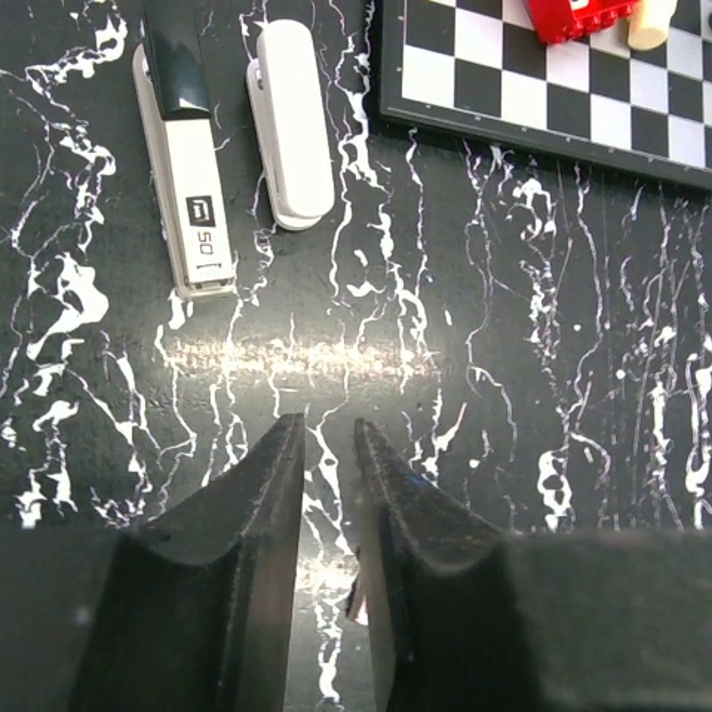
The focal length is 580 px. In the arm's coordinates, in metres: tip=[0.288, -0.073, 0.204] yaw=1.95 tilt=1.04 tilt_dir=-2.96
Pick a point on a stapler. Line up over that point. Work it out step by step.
Stapler: at (281, 73)
Going straight down, the gripper lands at: (221, 436)
Error right in the image ≈ 0.018 m
Error up in the image ≈ 0.193 m
Image right, in the arm's axes = (cos(yaw), sin(yaw)) = (cos(1.95), sin(1.95)) = (-0.370, 0.929)
Image up, in the arm's axes = (-sin(yaw), cos(yaw)) = (-0.929, -0.370)
Move = error right × image right + error up × image up = 0.018 × (-0.370, 0.929) + 0.193 × (-0.929, -0.370) = (-0.186, -0.055) m
Target = tip + move = (0.288, -0.073) + (-0.186, -0.055) = (0.102, -0.128) m
Distance to move = √((-0.186)² + (-0.055)²) = 0.194 m
Lined up already (within 0.02 m)? 0.194 ≥ 0.02, so no
